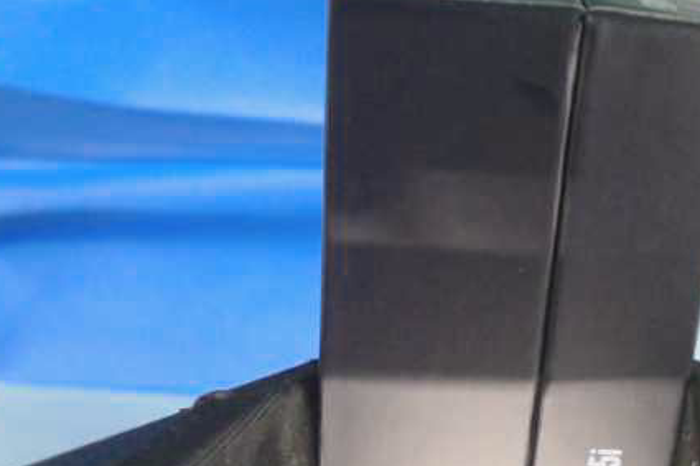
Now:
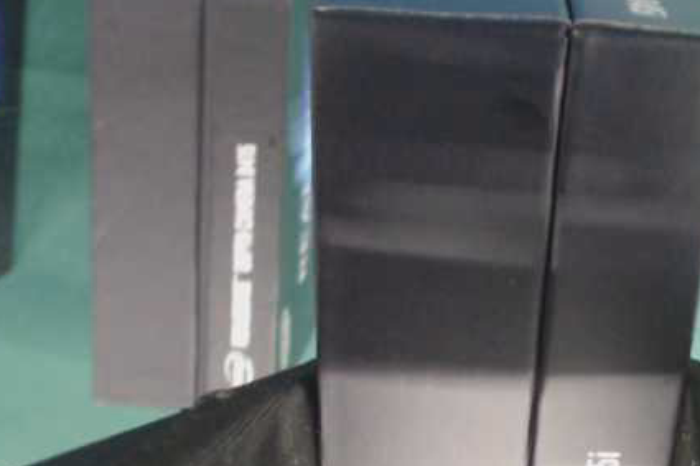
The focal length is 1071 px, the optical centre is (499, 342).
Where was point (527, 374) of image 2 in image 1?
moved
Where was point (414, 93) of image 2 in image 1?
moved
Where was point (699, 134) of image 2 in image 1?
moved
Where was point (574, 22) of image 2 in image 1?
moved
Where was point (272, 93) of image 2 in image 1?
out of view
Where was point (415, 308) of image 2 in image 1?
moved
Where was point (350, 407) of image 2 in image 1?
moved
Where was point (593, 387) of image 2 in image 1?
moved
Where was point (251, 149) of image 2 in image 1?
out of view
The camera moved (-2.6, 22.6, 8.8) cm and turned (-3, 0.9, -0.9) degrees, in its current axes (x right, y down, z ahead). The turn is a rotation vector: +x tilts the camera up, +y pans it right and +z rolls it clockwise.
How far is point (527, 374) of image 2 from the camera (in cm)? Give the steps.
Match in image 1: it moved, so can't triangulate
Depth ≈ 13.2 cm
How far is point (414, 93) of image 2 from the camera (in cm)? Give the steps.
Match in image 1: it moved, so can't triangulate
Depth ≈ 11.3 cm
